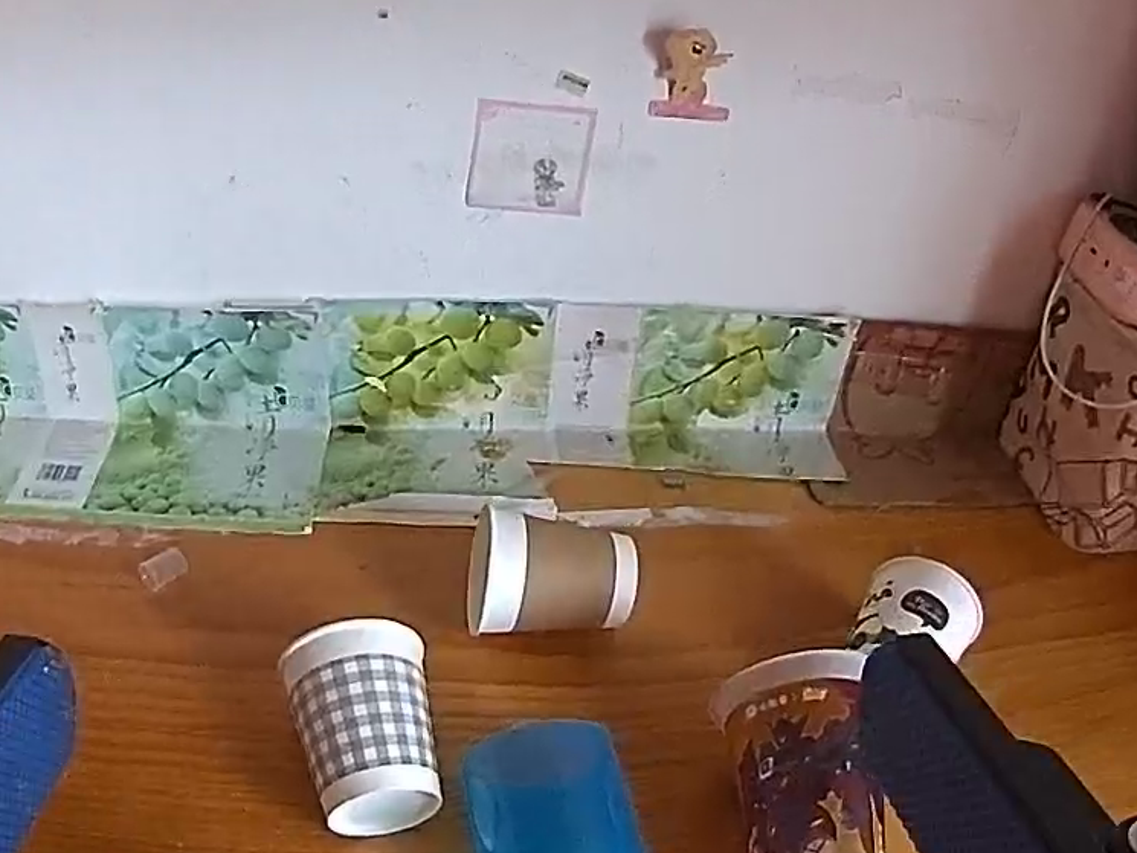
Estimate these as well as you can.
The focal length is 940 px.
1. Is the width of the brown paper cup at [534, 576] smaller than 10 cm? Reply YES or NO.
YES
2. To place the brown paper cup at [534, 576] at the blue translucent cup at [551, 823], would a person move it down or up in the picture?
down
